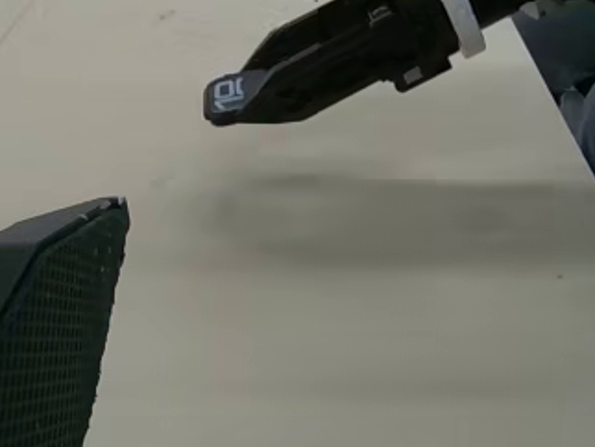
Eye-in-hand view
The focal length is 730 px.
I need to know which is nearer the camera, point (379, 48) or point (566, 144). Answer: point (379, 48)
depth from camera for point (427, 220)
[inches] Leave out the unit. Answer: 14.7
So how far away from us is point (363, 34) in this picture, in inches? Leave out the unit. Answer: 13.1
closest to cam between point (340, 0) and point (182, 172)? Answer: point (340, 0)
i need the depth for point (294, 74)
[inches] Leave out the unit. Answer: 13.5
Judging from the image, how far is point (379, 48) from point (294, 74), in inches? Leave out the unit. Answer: 1.6
